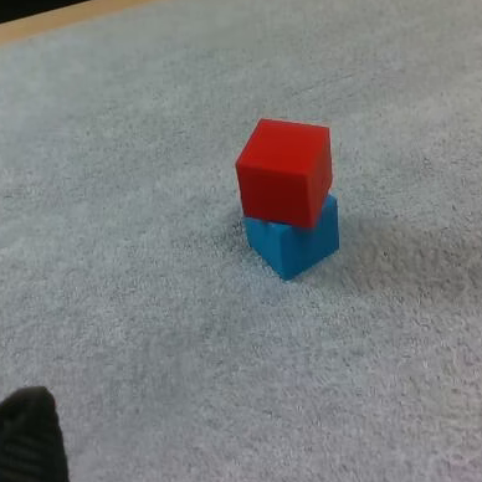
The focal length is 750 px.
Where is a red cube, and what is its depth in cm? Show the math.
Position in the image: (285, 175)
Edges: (276, 221), (291, 121)
Apparent size = sqrt((291 - 276)**2 + (221 - 121)**2) = 101 px
Real size ~ 5.4 cm
Distance from the camera = focal length * real size / apparent size = 750 * 5.4 / 101 = 40.1 cm
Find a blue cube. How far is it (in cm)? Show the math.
Position in the image: (290, 249)
Edges: (256, 251), (337, 229)
Apparent size = sqrt((337 - 256)**2 + (251 - 229)**2) = 84 px
Real size ~ 4.9 cm
Distance from the camera = focal length * real size / apparent size = 750 * 4.9 / 84 = 43.8 cm
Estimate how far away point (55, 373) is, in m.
0.40
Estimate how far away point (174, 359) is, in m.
0.39
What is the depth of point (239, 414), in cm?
36.7
